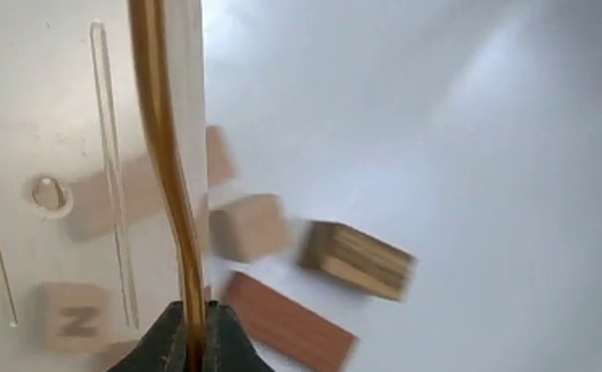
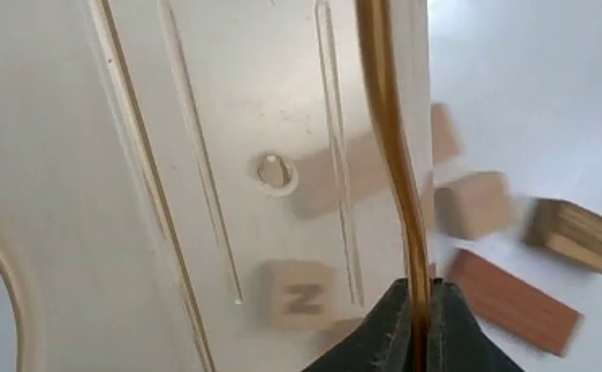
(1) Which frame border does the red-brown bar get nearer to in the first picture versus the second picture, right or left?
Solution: left
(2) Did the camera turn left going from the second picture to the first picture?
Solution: no
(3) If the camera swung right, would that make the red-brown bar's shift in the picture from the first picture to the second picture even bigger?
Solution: no
